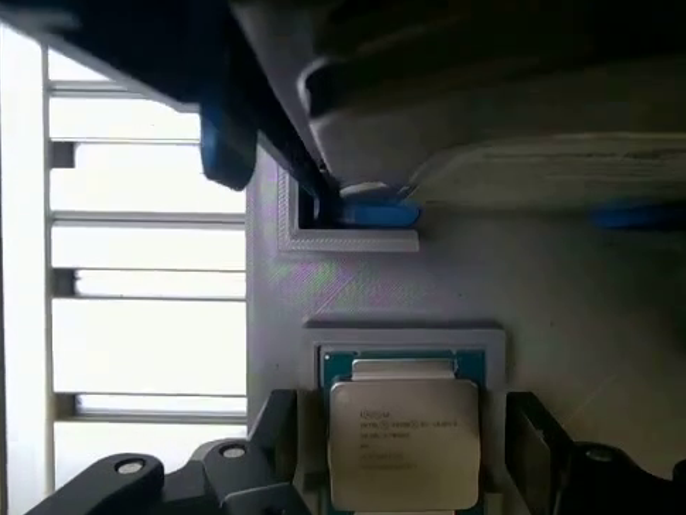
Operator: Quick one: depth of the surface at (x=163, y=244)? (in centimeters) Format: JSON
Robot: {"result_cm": 17.2}
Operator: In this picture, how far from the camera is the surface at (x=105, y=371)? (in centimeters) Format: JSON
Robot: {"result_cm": 17.5}
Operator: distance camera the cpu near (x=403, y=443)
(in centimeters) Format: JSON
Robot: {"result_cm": 15.4}
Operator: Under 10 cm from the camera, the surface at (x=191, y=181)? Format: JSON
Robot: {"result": false}
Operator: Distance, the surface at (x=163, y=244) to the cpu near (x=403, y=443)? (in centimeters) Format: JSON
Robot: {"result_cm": 9.2}
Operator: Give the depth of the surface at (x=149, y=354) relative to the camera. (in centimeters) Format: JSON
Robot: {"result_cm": 17.4}
